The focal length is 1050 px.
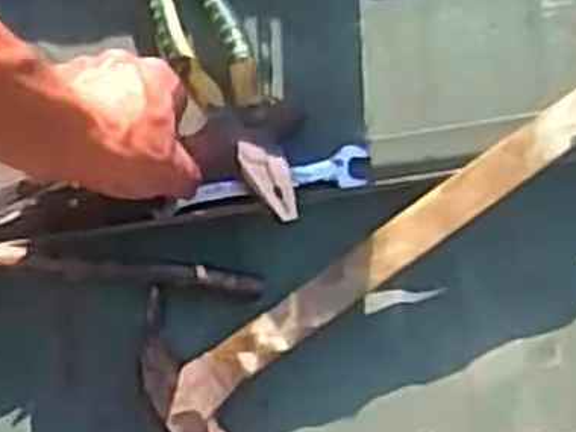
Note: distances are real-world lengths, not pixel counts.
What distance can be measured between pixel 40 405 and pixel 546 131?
351 millimetres

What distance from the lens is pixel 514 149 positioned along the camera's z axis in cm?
62.3

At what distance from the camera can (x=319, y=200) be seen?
65.2 cm

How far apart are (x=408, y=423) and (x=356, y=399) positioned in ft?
0.113

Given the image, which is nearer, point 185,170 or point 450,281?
point 185,170

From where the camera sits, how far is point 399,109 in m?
0.676

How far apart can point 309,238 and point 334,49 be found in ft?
0.416

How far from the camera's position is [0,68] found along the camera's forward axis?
442mm

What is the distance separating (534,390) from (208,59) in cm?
28.7

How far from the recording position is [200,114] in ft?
2.062

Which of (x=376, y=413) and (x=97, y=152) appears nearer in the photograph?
(x=97, y=152)

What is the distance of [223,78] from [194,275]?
122 mm

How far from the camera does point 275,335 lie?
0.629 metres

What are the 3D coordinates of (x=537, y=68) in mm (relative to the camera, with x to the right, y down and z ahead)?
(160, -94, 688)

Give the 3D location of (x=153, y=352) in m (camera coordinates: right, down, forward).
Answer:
(-0.081, 0.083, 0.631)

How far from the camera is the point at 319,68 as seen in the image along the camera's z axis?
67.8cm

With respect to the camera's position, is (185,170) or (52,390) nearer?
(185,170)

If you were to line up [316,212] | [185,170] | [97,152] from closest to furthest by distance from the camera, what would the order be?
[97,152]
[185,170]
[316,212]

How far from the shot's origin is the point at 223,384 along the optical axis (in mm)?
626

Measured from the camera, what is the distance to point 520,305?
0.671m

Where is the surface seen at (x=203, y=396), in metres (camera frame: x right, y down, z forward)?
(-0.051, 0.108, 0.626)

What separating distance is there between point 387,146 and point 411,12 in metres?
0.091

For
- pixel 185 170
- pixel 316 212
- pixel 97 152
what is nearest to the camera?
pixel 97 152
